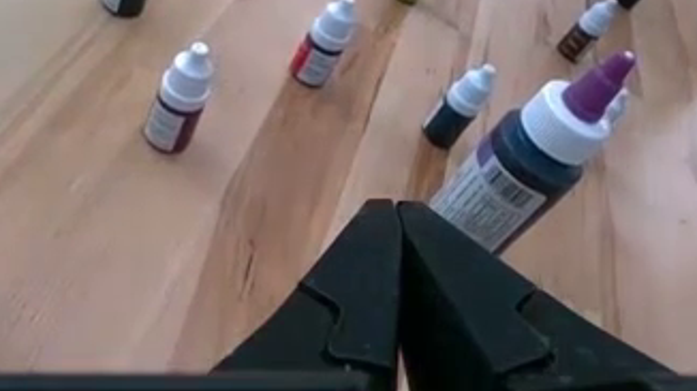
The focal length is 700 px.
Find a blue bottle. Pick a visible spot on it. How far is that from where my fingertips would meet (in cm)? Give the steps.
Where the fingertips would meet: pixel (405, 239), depth ≈ 11.0 cm
Blue bottle: pixel (518, 174), depth ≈ 23.6 cm
Forward = object depth − fingertip depth = 23.6 − 11.0 = 12.6 cm
Right of the fingertips ≈ 5.0 cm
Down from the fingertips ≈ 0.0 cm
Total distance = √(forward² + right² + down²) = √(12.6² + 5.0² + 0.0²) = 13.6 cm
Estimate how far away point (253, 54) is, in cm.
33.1
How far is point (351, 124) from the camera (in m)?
0.327
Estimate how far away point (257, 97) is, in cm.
31.3
